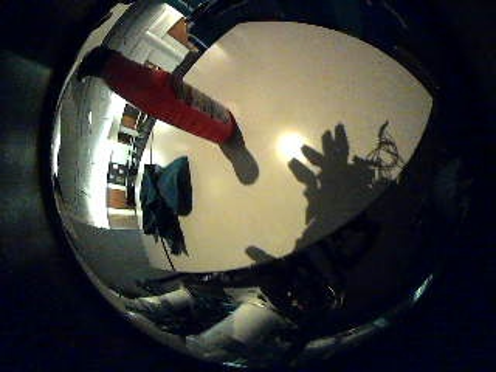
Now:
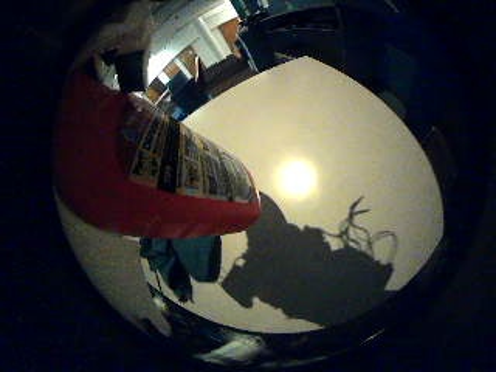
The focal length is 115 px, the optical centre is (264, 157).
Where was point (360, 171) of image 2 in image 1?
[271, 65]
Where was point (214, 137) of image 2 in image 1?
hidden
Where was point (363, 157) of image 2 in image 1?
[273, 57]
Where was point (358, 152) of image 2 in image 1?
[269, 56]
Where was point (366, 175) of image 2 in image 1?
[276, 64]
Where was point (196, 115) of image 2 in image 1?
hidden
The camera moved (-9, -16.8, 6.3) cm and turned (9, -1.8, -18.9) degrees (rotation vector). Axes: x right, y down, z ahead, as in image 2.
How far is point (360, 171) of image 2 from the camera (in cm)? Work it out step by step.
Match in image 1: (271, 65)
Lens distortion: too large to triangulate
Depth by eye ≈ 16.4 cm
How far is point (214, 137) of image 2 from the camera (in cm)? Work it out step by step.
Match in image 1: hidden, so can't triangulate
Depth by eye ≈ 35.9 cm
